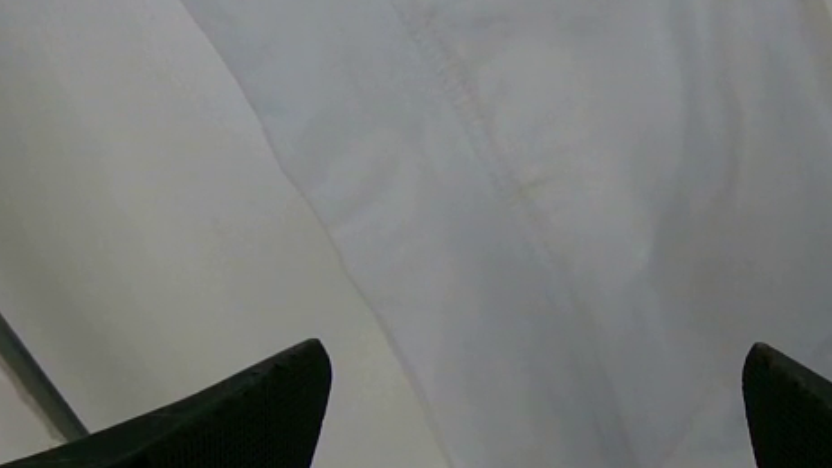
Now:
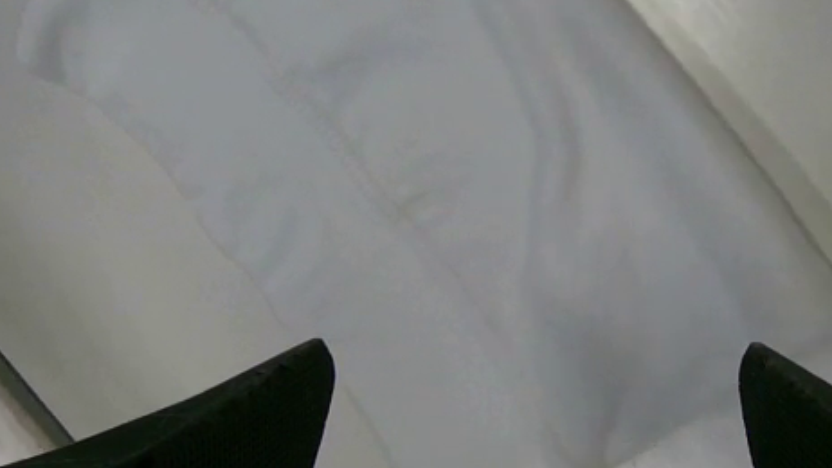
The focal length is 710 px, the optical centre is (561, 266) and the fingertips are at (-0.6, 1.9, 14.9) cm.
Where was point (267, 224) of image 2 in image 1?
[356, 166]
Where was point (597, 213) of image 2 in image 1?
[729, 229]
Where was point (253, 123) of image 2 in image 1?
[366, 52]
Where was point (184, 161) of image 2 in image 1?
[262, 68]
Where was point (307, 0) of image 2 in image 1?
out of view
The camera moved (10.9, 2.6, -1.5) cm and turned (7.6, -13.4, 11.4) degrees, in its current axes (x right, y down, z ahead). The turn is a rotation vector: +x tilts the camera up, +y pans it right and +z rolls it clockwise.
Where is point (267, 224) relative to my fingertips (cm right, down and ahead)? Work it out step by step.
Match in image 1: (356, 166)
Lens distortion: small
With the camera's turn undone = (356, 166) rotated by (-7.6, 13.4, -11.4) degrees = (522, 287)
Disparity in x = 522 - 267 = 255 px
Pixels from centre = 522 - 561 = -39 px
Depth = (focal length * move right - pixels from centre * move ahead) / disparity = (710 * 10.9 - (-39) * (-1.5)) / 255 = (7739 - 58.5) / 255 = 7680.5 / 255 = 30.1 cm
Right of the camera = (x - centre x) * depth / focal length = (267 - 561) * 30.1 / 710 = -12.5 cm
Down from the camera = (y - centre y) * depth / focal length = (224 - 266) * 30.1 / 710 = -1.8 cm
From the fingertips = (right, down, depth) - fingertips = (-12.5, -1.8, 30.1) - (-0.6, 1.9, 14.9) = (-11.9, -3.7, 15.2) cm
Between the fingers? no
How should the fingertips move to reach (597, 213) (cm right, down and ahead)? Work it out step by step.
Match in image 1: (729, 229)
Lens distortion: small
With the camera's turn undone = (729, 229) rotated by (-7.6, 13.4, -11.4) degrees = (915, 271)
Disparity in x = 915 - 597 = 318 px
Pixels from centre = 915 - 561 = 354 px
Depth = (focal length * move right - pixels from centre * move ahead) / disparity = (710 * 10.9 - 354 * (-1.5)) / 318 = (7739 - (-531)) / 318 = 8270 / 318 = 26.0 cm
Right of the camera = (x - centre x) * depth / focal length = (597 - 561) * 26.0 / 710 = 1.3 cm
Down from the camera = (y - centre y) * depth / focal length = (213 - 266) * 26.0 / 710 = -1.9 cm
From the fingertips = (right, down, depth) - fingertips = (1.3, -1.9, 26.0) - (-0.6, 1.9, 14.9) = (1.9, -3.8, 11.1) cm
Between the fingers? no
